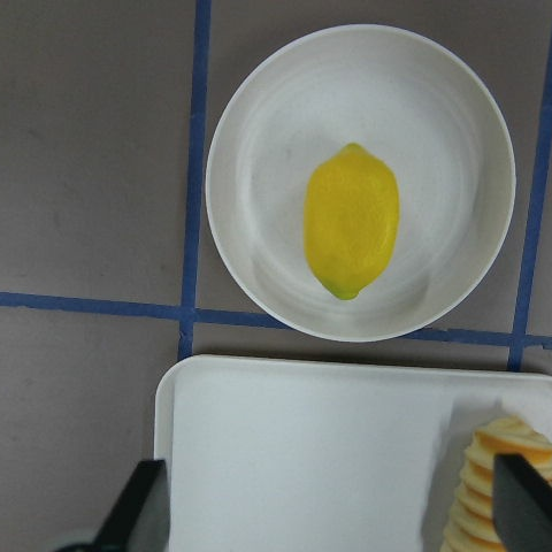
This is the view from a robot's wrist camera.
You point straight at the lemon after moving 2 cm to the right and 8 cm up.
Expressed in the hand's own frame, the displacement to the bowl @ (381, 86) is 5 cm to the right, 16 cm up and 20 cm forward.
The approach-axis offset between the TCP and the lemon is 15 cm.
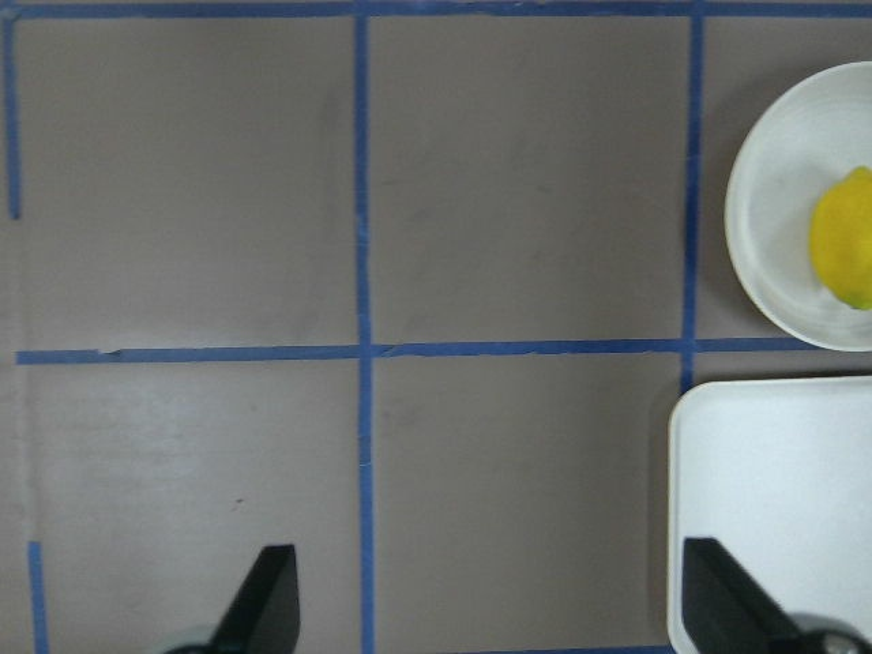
You point straight at the lemon after moving 25 cm to the right and 9 cm up.
The approach-axis offset between the TCP and the lemon is 26 cm.
